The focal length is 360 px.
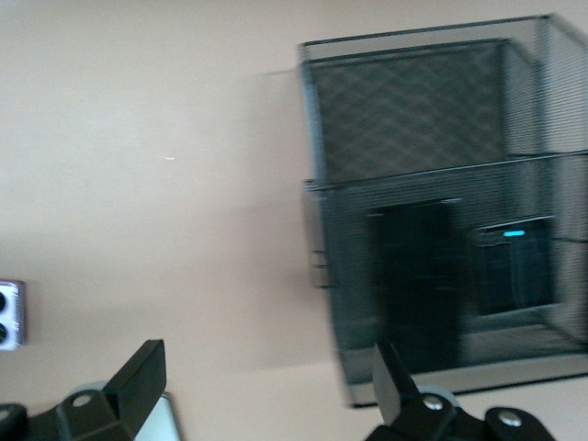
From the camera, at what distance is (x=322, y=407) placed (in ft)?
1.57

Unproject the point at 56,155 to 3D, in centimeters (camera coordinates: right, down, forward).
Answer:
(-28.5, -7.9, 41.8)

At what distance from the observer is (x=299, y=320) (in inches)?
18.07

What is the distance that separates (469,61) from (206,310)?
440 mm

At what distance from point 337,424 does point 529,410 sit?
27.1cm

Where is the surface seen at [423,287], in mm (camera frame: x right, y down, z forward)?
(111, 57, 312)

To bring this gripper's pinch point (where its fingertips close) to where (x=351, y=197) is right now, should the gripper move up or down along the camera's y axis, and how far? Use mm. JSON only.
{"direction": "up", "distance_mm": 81}

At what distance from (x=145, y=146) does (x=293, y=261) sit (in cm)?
22.5

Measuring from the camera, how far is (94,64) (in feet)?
1.33

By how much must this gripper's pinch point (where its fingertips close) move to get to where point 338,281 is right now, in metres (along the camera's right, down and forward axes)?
(0.049, -0.006, 0.158)

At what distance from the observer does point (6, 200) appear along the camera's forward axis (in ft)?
1.39

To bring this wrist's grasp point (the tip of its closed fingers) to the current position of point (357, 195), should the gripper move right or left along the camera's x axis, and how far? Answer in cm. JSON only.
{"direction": "right", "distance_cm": 6.3}

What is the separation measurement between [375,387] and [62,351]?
0.47 meters

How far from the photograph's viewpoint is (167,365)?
1.521 ft

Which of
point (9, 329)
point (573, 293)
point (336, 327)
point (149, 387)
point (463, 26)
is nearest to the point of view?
point (149, 387)

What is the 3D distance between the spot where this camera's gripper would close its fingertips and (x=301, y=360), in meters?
0.33

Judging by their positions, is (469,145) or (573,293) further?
(469,145)

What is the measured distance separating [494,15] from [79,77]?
0.49m

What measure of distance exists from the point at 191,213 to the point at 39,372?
0.29m

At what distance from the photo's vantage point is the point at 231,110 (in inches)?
16.39

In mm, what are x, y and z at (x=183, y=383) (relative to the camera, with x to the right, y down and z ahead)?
(-150, 214, 468)

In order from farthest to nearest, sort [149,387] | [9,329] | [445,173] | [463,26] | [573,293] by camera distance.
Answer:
1. [9,329]
2. [463,26]
3. [573,293]
4. [445,173]
5. [149,387]

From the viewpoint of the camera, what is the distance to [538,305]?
313mm

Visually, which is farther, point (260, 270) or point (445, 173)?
point (260, 270)

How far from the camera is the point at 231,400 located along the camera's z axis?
474 millimetres

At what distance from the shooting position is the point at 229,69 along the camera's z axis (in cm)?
40.9

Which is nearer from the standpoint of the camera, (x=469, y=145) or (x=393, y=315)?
(x=393, y=315)
